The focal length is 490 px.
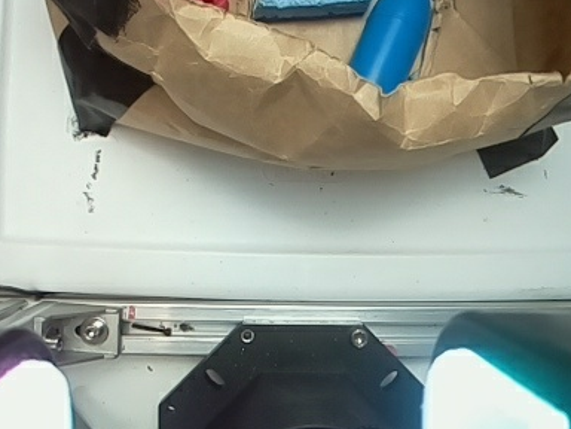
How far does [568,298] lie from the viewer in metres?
0.305

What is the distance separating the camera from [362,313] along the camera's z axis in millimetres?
289

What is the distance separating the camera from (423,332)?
292 mm

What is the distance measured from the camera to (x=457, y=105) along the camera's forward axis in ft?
0.577

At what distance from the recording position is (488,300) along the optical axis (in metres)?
0.297

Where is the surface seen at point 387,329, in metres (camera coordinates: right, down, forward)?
(0.058, 0.066, 0.290)

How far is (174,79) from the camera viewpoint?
0.179 m

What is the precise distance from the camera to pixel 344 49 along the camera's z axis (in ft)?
0.947

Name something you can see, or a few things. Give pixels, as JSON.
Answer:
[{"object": "black base plate", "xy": [290, 414]}]

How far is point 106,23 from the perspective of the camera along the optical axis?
0.172 m
